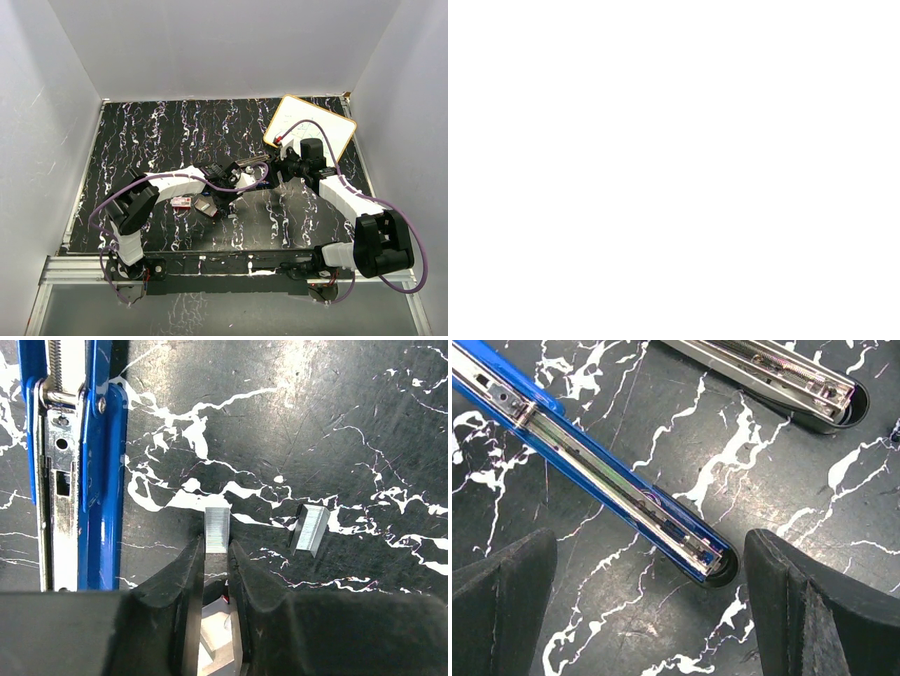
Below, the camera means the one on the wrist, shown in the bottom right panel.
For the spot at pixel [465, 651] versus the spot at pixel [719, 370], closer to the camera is the spot at pixel [465, 651].
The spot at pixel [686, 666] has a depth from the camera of 24 cm.
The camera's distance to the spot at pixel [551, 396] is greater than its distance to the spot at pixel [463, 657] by 17 cm.
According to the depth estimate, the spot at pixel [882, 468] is 23 cm from the camera.
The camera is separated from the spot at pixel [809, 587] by 9 cm.
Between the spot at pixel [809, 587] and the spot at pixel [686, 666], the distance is 16 cm.
